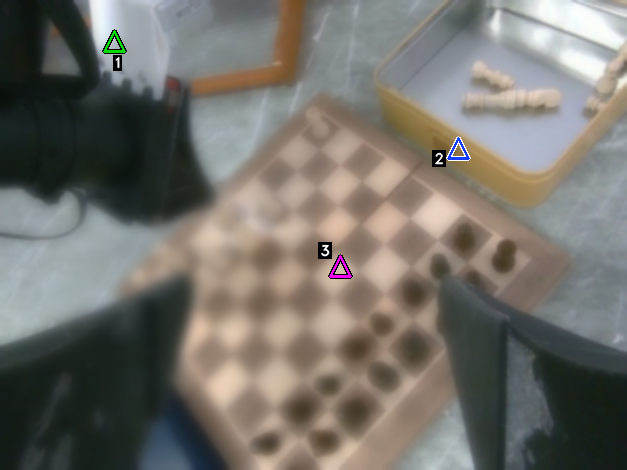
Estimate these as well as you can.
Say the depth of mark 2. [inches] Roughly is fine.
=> 14 inches
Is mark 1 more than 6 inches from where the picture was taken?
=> yes
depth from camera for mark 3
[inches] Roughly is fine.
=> 14 inches
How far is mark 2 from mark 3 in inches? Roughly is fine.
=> 6 inches
